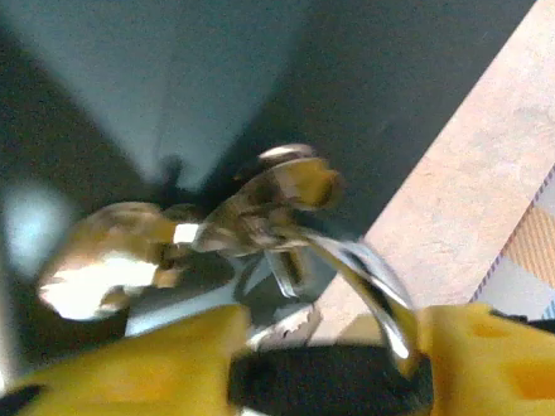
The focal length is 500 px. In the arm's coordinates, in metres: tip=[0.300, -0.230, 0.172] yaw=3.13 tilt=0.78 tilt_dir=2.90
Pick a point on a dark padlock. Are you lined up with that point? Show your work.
Dark padlock: pixel (317, 385)
Where the gripper would land if it went straight down: (52, 71)
Error right in the image ≈ -0.012 m (as if seen from straight overhead; perspective puts the point's pixel right of the landing spot)
Error up in the image ≈ 0.004 m
Image right, in the arm's axes = (cos(yaw), sin(yaw)) = (cos(3.13), sin(3.13)) = (-1.000, 0.012)
Image up, in the arm's axes = (-sin(yaw), cos(yaw)) = (-0.012, -1.000)
Move = error right × image right + error up × image up = -0.012 × (-1.000, 0.012) + 0.004 × (-0.012, -1.000) = (0.012, -0.004) m
Goal = tip + move = (0.300, -0.230) + (0.012, -0.004) = (0.312, -0.234) m
Length of the move = √(0.012² + (-0.004)²) = 0.013 m
Lined up (within 0.02 m)? 0.013 < 0.02, so yes
